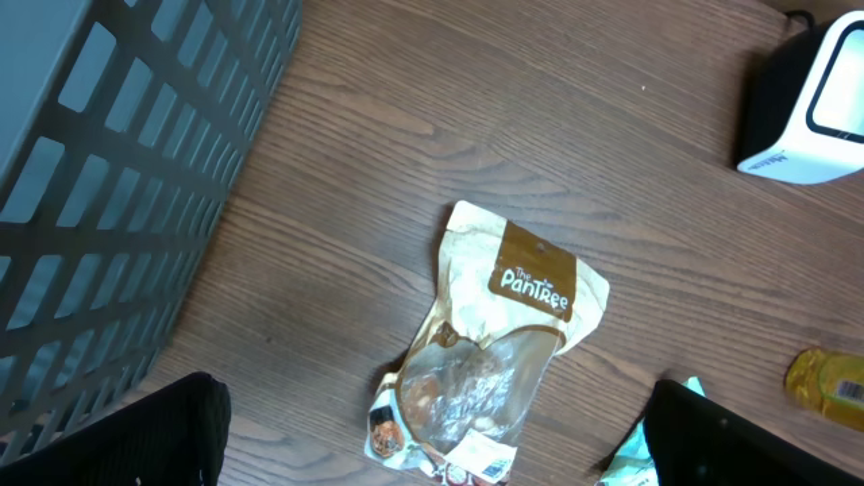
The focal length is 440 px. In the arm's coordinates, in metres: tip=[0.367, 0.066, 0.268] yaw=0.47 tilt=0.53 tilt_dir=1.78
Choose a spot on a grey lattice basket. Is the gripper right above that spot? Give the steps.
Grey lattice basket: pixel (139, 81)
Where the gripper would land: (383, 302)
Gap right in the image ≈ -0.100 m
Gap up in the image ≈ 0.098 m
Image right, in the arm's axes = (cos(yaw), sin(yaw)) = (cos(0.47), sin(0.47)) = (0.892, 0.453)
Image up, in the arm's axes = (-sin(yaw), cos(yaw)) = (-0.453, 0.892)
Move = gap right × image right + gap up × image up = -0.100 × (0.892, 0.453) + 0.098 × (-0.453, 0.892) = (-0.134, 0.042) m
New position = tip + move = (0.367, 0.066) + (-0.134, 0.042) = (0.233, 0.108) m
Length of the move = √((-0.134)² + 0.042²) = 0.140 m
Lined up (within 0.02 m)? 0.140 ≥ 0.02, so no
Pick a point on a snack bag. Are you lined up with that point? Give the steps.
Snack bag: pixel (520, 303)
Where the gripper would land: (383, 302)
Gap right in the image ≈ 0.101 m
Gap up in the image ≈ 0.002 m
Image right, in the arm's axes = (cos(yaw), sin(yaw)) = (cos(0.47), sin(0.47)) = (0.892, 0.453)
Image up, in the arm's axes = (-sin(yaw), cos(yaw)) = (-0.453, 0.892)
Move = gap right × image right + gap up × image up = 0.101 × (0.892, 0.453) + 0.002 × (-0.453, 0.892) = (0.089, 0.048) m
New position = tip + move = (0.367, 0.066) + (0.089, 0.048) = (0.456, 0.114) m
Length of the move = √(0.089² + 0.048²) = 0.101 m
Lined up (within 0.02 m)? 0.101 ≥ 0.02, so no
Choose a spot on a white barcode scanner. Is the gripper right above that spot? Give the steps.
White barcode scanner: pixel (802, 137)
Where the gripper would land: (383, 302)
Gap right in the image ≈ 0.335 m
Gap up in the image ≈ 0.137 m
Image right, in the arm's axes = (cos(yaw), sin(yaw)) = (cos(0.47), sin(0.47)) = (0.892, 0.453)
Image up, in the arm's axes = (-sin(yaw), cos(yaw)) = (-0.453, 0.892)
Move = gap right × image right + gap up × image up = 0.335 × (0.892, 0.453) + 0.137 × (-0.453, 0.892) = (0.237, 0.274) m
New position = tip + move = (0.367, 0.066) + (0.237, 0.274) = (0.604, 0.340) m
Length of the move = √(0.237² + 0.274²) = 0.362 m
Lined up (within 0.02 m)? 0.362 ≥ 0.02, so no
